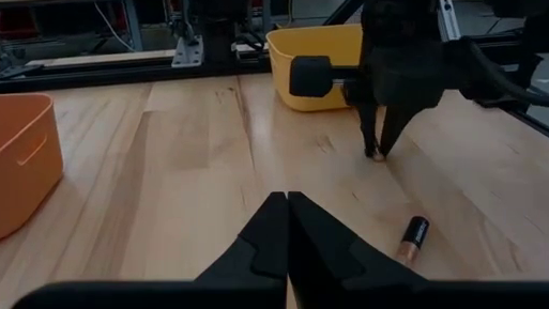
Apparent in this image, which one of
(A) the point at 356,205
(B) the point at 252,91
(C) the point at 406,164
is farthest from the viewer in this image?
(B) the point at 252,91

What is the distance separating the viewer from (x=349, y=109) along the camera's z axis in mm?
470

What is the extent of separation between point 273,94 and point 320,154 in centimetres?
17.0

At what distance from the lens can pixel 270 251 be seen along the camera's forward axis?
0.068 meters

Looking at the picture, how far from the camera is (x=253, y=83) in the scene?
0.553 m

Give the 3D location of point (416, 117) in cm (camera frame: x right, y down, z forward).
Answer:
(18.0, -4.8, 45.1)

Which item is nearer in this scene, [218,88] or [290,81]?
[290,81]

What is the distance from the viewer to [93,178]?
345 millimetres

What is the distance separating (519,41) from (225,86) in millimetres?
534

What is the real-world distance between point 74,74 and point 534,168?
646 mm

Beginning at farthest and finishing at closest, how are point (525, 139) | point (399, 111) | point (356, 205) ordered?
1. point (525, 139)
2. point (399, 111)
3. point (356, 205)

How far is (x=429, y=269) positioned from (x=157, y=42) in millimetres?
3454

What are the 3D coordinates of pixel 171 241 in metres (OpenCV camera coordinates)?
(-0.083, 0.069, 0.274)

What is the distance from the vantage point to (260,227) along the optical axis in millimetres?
80

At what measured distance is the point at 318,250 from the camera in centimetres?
7.0

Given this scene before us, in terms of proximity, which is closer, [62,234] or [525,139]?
[62,234]

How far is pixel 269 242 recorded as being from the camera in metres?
0.073

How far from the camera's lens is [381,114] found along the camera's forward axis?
0.454 meters

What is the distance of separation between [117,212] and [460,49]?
31.5 centimetres

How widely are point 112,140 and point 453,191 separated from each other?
1.217 ft

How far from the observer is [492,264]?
0.258 m

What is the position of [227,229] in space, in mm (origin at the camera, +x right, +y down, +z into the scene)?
(-39, 62, 286)

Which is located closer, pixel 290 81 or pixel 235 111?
pixel 290 81
